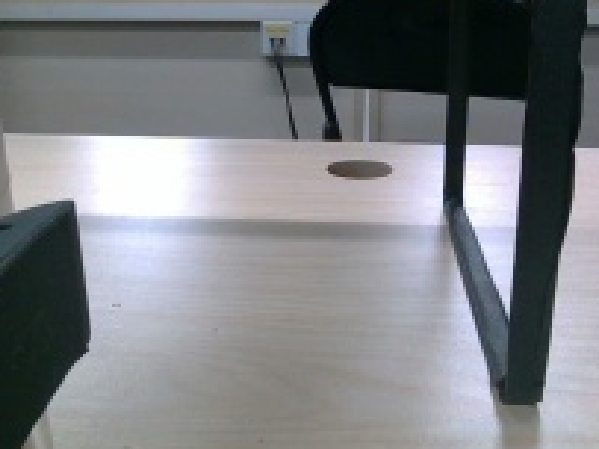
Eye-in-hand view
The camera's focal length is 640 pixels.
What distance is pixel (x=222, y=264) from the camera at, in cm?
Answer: 34cm
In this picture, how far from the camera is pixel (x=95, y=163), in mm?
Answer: 521mm
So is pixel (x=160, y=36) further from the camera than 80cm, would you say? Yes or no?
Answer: yes
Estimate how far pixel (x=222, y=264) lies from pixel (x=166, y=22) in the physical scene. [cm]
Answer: 136cm
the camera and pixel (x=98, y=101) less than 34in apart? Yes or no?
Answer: no
